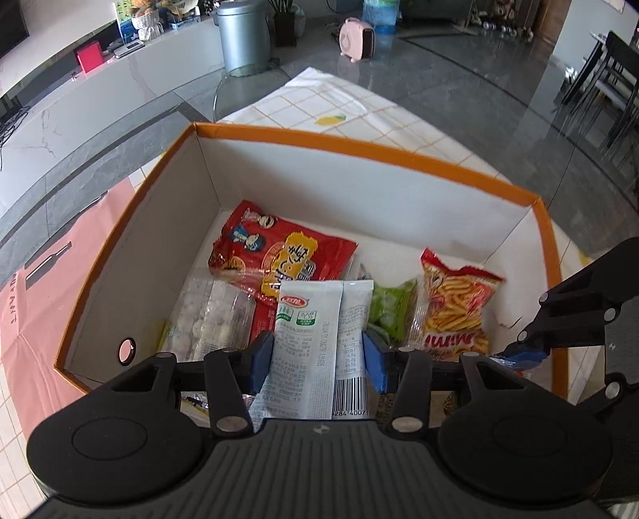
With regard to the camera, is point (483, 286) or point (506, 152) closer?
point (483, 286)

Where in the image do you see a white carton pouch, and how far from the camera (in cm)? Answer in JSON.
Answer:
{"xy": [315, 339], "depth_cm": 15.0}

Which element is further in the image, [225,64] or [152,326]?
[225,64]

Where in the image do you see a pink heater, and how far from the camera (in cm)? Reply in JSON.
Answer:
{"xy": [358, 38], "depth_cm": 119.6}

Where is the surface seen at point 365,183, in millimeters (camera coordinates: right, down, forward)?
(35, -65, 227)

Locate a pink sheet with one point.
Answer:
(60,287)

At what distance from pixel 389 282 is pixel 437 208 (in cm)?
7.8

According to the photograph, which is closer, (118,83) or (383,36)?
(118,83)

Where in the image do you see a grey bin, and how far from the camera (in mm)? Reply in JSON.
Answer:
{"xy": [243, 36], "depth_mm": 1044}

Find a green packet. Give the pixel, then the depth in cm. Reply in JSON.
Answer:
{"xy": [389, 308], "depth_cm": 20.8}

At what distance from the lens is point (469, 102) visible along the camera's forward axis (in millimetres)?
1210

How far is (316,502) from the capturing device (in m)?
0.038

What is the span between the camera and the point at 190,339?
0.201 m

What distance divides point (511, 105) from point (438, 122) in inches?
28.00

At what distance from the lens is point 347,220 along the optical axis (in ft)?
0.887

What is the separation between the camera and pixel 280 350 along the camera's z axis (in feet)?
0.482

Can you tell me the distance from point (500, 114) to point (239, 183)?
1.556 metres

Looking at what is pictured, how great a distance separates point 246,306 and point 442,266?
15.3 centimetres

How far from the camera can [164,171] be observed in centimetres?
19.0

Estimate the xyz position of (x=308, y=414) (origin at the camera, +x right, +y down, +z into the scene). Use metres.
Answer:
(-0.006, 0.071, 0.130)

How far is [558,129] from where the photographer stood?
1252 mm

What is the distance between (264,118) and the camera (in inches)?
14.86

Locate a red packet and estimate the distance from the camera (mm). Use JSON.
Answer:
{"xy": [279, 251], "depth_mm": 235}
